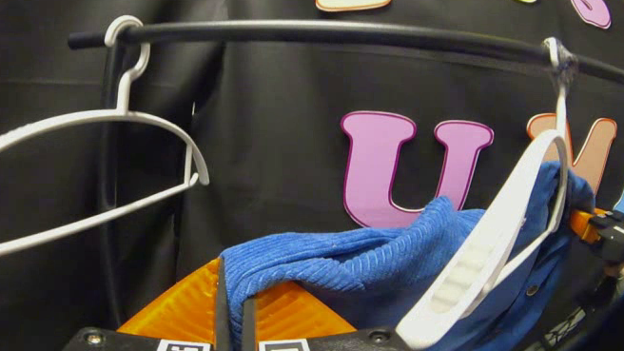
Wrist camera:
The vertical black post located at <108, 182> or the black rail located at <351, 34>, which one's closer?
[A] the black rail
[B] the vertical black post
[A]
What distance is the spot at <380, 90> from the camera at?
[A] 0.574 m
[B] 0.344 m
[A]
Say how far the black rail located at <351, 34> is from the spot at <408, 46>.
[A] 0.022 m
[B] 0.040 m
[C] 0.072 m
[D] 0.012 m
[B]
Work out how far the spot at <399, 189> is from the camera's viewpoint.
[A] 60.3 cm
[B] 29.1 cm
[A]
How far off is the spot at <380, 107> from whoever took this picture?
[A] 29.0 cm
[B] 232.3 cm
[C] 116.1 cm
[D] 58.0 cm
[D]
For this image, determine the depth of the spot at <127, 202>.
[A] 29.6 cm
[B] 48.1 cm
[B]
